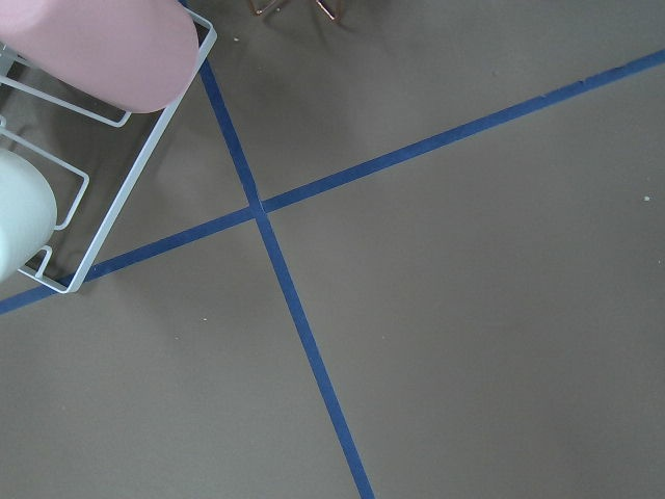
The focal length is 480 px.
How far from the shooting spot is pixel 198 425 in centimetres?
37.2

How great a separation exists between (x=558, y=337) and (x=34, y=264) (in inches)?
15.97

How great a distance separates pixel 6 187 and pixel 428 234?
272mm

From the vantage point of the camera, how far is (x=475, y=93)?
1.213 ft

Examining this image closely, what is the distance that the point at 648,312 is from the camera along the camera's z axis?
14.59 inches

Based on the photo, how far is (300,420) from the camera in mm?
372

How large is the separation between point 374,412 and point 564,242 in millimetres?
195

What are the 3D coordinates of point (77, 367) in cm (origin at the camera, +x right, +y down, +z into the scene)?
(-19.7, 8.9, 37.2)

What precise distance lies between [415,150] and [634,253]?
18.6 centimetres

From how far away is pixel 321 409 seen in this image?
372 mm

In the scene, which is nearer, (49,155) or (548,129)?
(49,155)

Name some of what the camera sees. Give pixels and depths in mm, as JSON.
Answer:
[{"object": "pink cup", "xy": [105, 47], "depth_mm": 240}]

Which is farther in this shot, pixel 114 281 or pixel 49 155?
pixel 114 281

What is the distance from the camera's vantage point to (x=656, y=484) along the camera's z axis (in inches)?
14.65

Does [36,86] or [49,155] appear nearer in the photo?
[49,155]

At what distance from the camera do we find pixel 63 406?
0.372 metres

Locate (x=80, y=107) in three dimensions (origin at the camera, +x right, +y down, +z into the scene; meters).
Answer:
(-0.193, -0.111, 0.368)

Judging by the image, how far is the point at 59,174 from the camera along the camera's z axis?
14.54 inches
